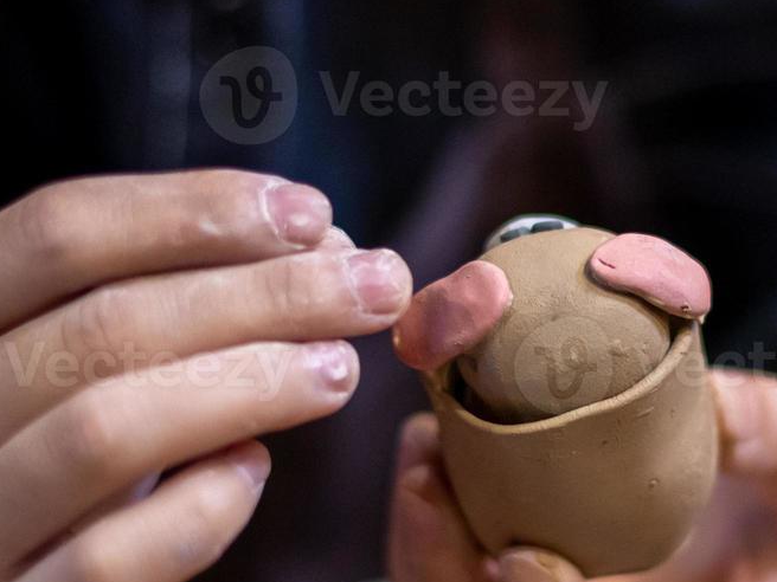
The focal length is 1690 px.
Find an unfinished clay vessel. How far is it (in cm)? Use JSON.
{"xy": [578, 415], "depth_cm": 31.3}
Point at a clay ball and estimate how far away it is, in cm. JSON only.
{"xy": [559, 334], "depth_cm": 31.4}
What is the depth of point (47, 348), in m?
0.304
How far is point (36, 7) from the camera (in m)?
0.444
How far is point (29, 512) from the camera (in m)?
0.299
